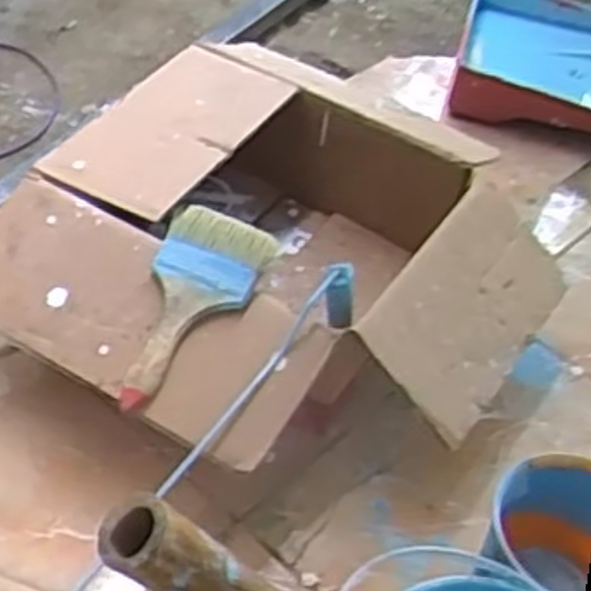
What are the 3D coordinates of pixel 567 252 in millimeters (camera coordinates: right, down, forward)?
(319, -51, 1249)

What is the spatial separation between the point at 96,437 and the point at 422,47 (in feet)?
2.702

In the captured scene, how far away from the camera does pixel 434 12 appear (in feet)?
5.462

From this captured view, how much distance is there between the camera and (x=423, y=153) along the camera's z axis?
1126 millimetres

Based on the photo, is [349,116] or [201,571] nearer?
[201,571]

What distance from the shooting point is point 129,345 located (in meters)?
0.916

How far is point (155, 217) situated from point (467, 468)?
1.239 ft

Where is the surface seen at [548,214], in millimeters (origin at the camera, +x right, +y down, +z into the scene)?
(315, -102, 1325)

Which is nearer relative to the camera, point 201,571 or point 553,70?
point 201,571

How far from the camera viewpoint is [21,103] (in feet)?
4.407

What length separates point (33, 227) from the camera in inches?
38.20

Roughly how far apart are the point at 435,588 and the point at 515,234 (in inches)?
17.62

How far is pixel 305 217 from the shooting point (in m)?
1.226

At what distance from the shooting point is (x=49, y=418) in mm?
1005

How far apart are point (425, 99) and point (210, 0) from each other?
0.386 meters

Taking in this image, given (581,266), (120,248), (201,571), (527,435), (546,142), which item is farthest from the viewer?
(546,142)

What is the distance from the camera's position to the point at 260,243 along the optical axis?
3.059 ft

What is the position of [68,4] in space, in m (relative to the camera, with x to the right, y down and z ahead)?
(-0.321, -0.412, 1.476)

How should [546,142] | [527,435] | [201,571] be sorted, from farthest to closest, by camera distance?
[546,142], [527,435], [201,571]

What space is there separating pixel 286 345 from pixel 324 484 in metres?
0.167

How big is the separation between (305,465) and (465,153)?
408 mm

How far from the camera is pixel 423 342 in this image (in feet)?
3.125

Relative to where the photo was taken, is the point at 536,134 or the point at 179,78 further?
the point at 536,134
